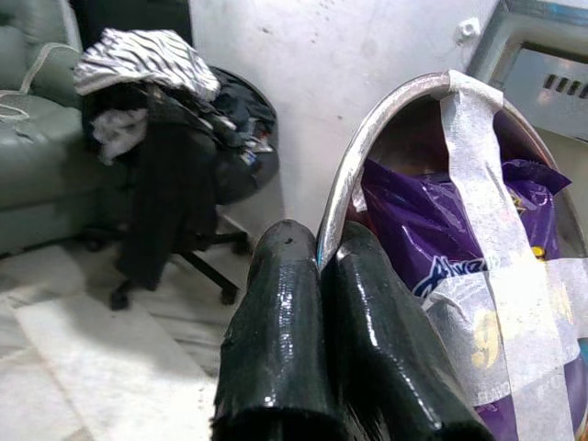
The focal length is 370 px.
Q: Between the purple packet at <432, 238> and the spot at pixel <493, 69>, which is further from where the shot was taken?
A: The spot at pixel <493, 69>
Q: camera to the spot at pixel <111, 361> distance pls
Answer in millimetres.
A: 940 millimetres
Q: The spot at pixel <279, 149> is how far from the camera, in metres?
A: 1.287 metres
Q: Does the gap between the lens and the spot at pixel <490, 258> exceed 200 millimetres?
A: No
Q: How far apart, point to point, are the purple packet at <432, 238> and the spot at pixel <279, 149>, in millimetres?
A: 1205 millimetres
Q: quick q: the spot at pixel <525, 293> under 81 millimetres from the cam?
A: No
